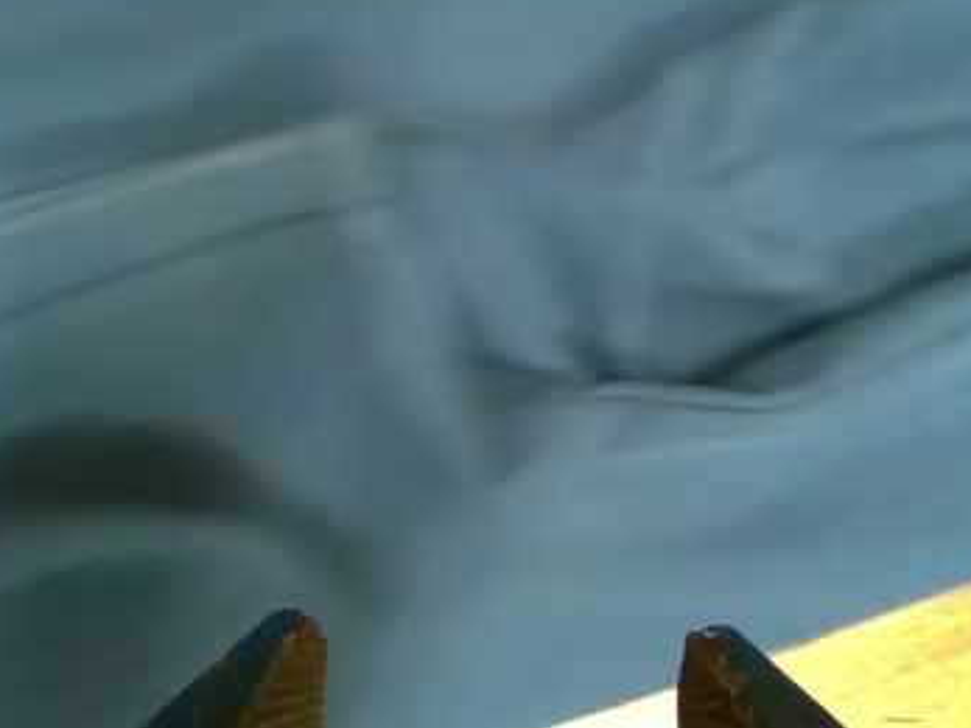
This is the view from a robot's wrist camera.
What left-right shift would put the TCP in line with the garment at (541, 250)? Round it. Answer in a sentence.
The TCP must translate sideways to align with the garment, by 0.01 metres right.
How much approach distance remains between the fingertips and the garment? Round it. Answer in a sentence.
Depth-wise, along the approach, the garment lies in front of the fingers by 0.17 metres.
